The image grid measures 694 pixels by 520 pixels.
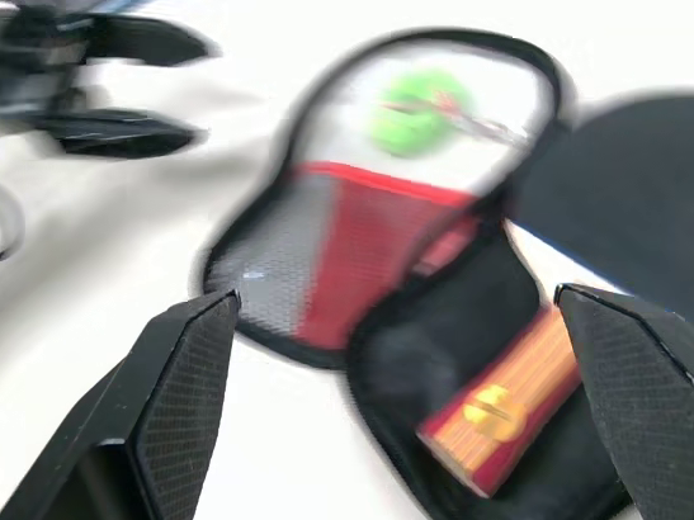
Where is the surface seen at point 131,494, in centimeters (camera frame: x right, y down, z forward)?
(-2.7, 2.9, 6.2)

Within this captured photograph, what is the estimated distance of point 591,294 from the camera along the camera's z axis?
9.4 cm

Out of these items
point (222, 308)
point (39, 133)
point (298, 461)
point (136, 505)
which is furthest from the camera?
point (39, 133)

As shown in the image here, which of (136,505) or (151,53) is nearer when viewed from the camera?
(136,505)

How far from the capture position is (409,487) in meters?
0.178

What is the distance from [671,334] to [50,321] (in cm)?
32.2

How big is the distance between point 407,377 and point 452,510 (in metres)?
0.050

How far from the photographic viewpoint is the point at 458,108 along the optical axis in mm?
299

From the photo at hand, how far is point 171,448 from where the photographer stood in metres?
0.069

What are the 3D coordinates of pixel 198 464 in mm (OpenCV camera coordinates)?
(-24, 33, 79)

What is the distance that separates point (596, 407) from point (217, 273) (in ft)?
0.715

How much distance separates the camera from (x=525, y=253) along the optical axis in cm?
22.1

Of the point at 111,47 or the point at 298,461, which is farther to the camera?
the point at 111,47

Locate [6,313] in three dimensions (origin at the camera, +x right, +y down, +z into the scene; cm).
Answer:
(-21.3, 3.4, 30.7)

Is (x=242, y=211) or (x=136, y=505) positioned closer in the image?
(x=136, y=505)

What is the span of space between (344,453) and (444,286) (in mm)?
82

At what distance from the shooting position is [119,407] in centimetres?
6.3

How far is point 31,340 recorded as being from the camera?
11.55 inches

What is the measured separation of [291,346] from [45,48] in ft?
0.685

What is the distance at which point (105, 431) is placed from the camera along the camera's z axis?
60 mm

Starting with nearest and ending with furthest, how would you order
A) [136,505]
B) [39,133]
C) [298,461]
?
[136,505] < [298,461] < [39,133]

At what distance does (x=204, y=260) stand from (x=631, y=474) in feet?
0.806

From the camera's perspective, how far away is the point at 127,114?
29.4cm
